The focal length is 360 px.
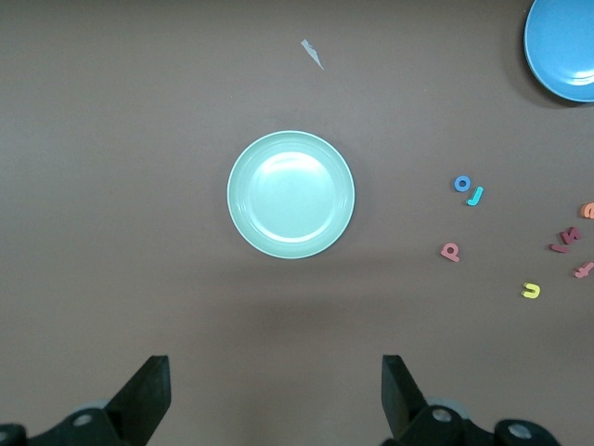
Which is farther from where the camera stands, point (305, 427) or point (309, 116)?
point (305, 427)

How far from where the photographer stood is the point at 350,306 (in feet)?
1.969

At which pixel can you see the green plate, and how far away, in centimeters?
[291,194], 57.6 centimeters

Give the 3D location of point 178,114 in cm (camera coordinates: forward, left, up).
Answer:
(57.0, 19.3, 17.9)

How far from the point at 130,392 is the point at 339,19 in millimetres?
581

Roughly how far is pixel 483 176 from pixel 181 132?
48.7cm

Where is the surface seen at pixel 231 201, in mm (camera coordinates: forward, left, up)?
(561, 106, 40)

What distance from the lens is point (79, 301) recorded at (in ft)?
2.002

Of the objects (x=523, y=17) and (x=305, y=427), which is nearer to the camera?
(x=523, y=17)

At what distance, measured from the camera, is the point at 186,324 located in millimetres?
610

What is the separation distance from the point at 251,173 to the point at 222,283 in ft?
0.624

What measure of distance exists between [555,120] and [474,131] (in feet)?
0.414

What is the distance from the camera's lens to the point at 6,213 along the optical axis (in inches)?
23.45

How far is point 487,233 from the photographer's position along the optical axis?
58.2 cm

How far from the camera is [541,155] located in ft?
1.854

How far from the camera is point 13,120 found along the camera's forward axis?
578 millimetres

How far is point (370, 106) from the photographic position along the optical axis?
1.846ft
